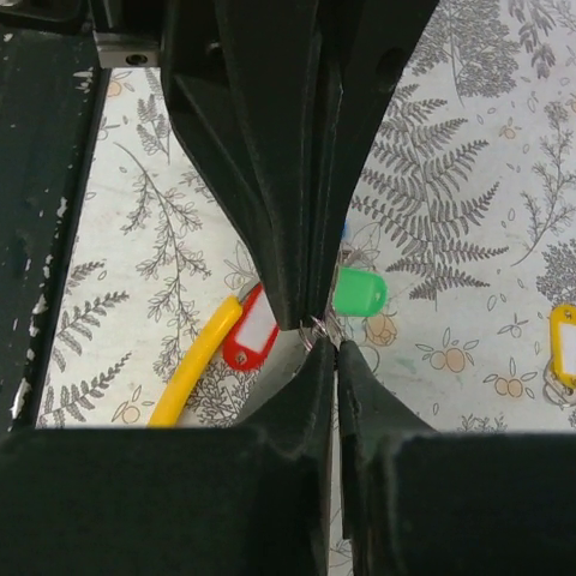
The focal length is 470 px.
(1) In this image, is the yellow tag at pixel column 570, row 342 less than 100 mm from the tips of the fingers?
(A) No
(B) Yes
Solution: (A)
